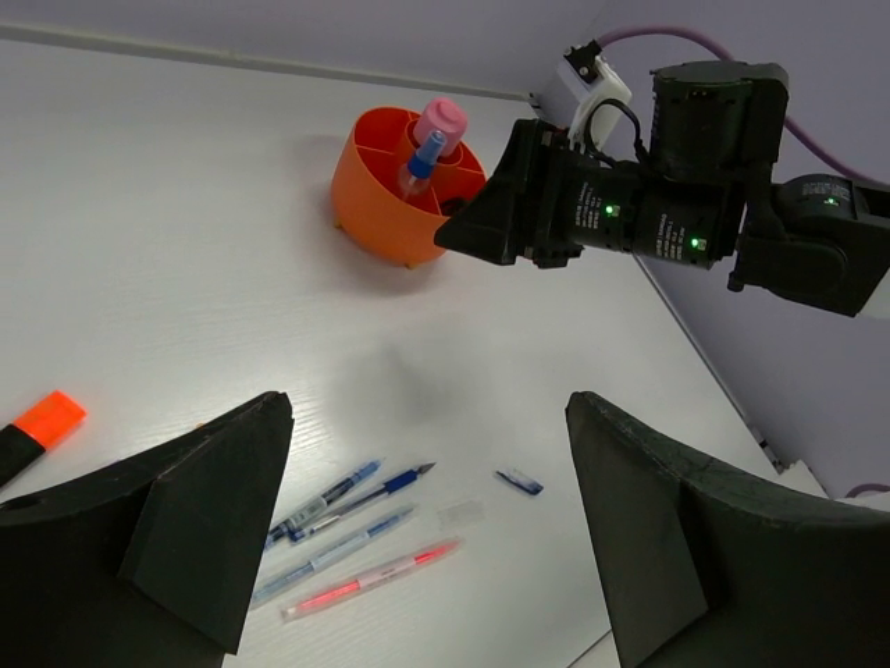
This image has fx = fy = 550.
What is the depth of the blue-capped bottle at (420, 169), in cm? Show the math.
Real size ≈ 6.3 cm
Endpoints: (400, 193), (446, 139)
Size in the image = √((446 - 400)² + (193 - 139)²) = 71 px
Depth = focal length · real size / size in the image = 550 · 6.3 / 71 = 48.8 cm
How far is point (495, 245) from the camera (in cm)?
40.3
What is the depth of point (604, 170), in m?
0.372
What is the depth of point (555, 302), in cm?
67.9
